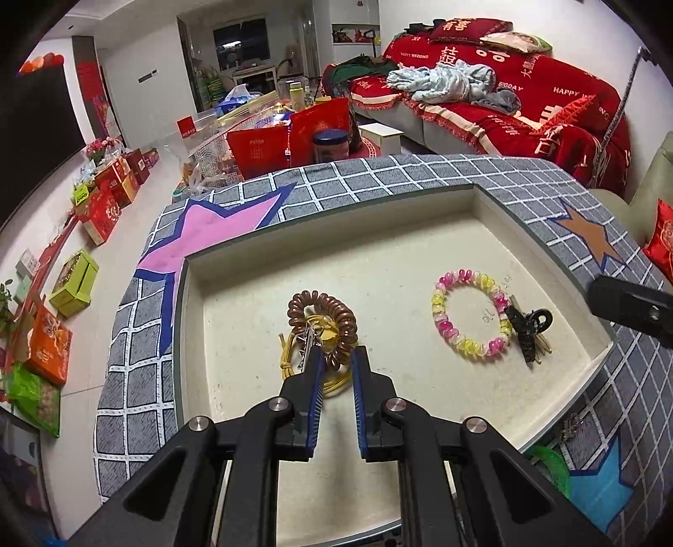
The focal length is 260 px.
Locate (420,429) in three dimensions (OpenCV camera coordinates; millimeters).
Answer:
(24, 42, 66)

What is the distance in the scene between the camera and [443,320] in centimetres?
16.3

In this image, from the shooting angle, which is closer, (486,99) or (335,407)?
(335,407)

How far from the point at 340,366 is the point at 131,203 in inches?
97.61

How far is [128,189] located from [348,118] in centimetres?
216.4

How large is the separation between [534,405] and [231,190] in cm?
39.0

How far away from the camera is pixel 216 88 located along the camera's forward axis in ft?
12.111

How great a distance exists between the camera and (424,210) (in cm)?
22.8

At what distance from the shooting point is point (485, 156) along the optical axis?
1.143 feet

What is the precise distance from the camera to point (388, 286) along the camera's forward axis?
192 mm

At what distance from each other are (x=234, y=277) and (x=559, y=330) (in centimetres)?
27.5

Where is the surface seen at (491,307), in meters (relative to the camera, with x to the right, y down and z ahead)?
(0.114, 0.015, 0.171)

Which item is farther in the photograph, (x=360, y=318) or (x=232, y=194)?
(x=232, y=194)

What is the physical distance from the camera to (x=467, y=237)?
0.224 m

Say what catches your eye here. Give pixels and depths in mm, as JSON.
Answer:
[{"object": "cream tray", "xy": [484, 219], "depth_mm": 234}]

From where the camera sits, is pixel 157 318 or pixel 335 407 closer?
pixel 335 407

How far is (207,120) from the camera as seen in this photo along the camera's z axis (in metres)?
0.592

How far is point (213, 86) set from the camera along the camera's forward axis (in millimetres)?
3608
